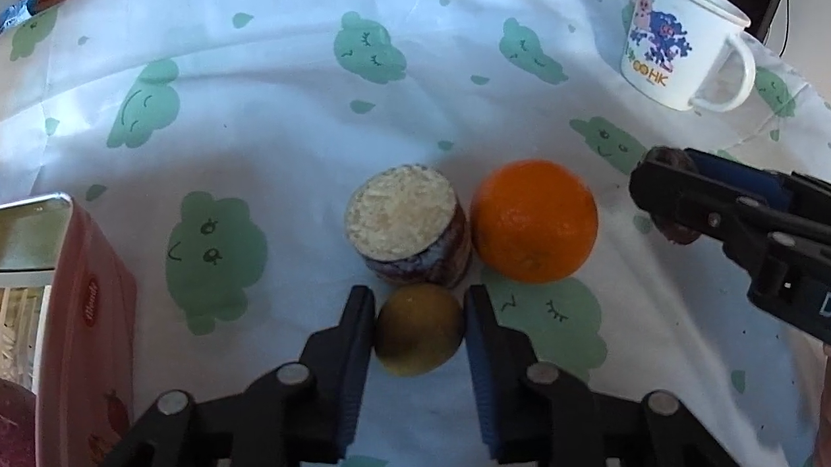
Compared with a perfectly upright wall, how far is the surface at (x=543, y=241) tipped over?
31°
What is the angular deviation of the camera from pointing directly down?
37°
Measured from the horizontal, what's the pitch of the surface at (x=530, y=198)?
26°
